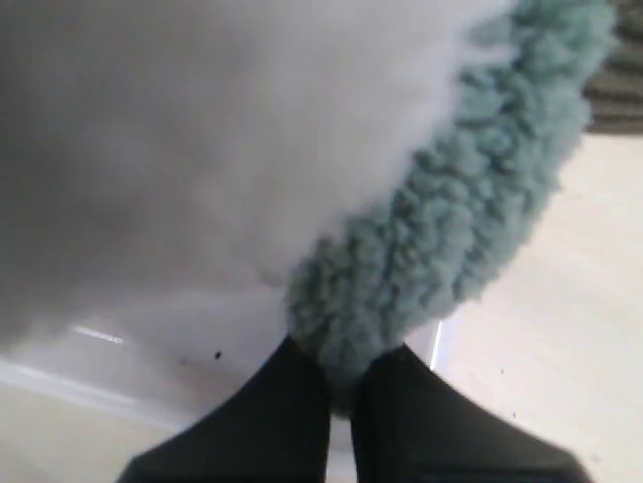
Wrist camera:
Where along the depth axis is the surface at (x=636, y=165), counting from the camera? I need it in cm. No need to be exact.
20 centimetres.

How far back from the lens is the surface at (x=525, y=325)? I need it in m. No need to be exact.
0.18 metres.

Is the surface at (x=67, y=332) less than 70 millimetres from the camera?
No.

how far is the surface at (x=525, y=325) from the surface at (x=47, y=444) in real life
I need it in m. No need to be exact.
0.16 metres.

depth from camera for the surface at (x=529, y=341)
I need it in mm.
182 millimetres.

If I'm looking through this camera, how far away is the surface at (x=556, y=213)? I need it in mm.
192 millimetres.

